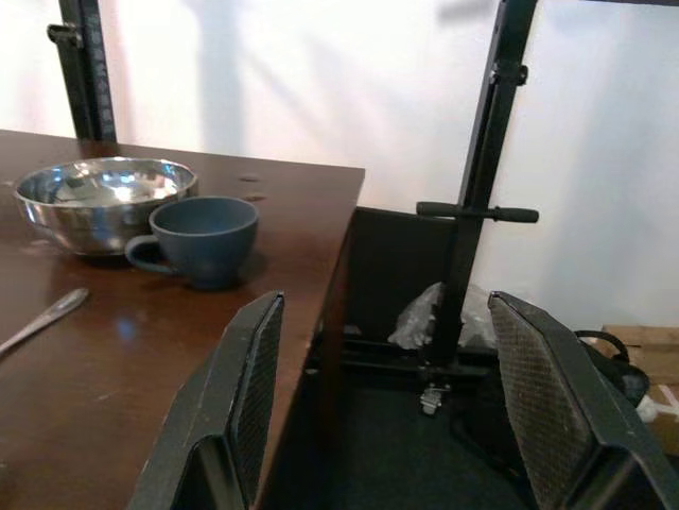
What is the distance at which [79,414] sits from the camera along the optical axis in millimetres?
260

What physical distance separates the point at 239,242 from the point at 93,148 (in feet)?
1.954

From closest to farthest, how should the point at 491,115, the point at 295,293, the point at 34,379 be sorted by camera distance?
the point at 34,379
the point at 295,293
the point at 491,115

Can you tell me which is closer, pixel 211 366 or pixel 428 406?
pixel 211 366

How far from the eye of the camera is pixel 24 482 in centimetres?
22.2

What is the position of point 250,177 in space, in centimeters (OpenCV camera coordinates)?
(-14.6, -11.7, 69.8)

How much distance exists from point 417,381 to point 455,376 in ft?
0.334

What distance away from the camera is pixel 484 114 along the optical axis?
2.730 ft

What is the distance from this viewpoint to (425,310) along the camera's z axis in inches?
43.00

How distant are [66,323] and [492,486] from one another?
908 mm

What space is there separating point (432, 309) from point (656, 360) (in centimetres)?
54.0

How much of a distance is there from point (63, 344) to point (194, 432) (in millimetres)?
312

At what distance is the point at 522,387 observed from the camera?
0.090 metres

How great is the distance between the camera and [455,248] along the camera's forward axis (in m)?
0.968

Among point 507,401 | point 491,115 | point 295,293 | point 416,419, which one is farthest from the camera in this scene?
point 416,419

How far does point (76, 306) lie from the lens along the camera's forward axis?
1.169ft

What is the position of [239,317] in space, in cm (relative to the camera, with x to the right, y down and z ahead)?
(-2.2, 1.4, 9.2)

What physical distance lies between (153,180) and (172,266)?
172 millimetres

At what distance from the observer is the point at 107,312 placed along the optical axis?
1.154 ft

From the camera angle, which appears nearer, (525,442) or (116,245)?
(525,442)

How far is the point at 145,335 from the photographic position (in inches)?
12.97

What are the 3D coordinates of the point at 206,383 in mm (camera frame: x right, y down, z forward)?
(-23, 23, 75)

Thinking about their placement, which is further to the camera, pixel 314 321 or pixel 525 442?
pixel 314 321
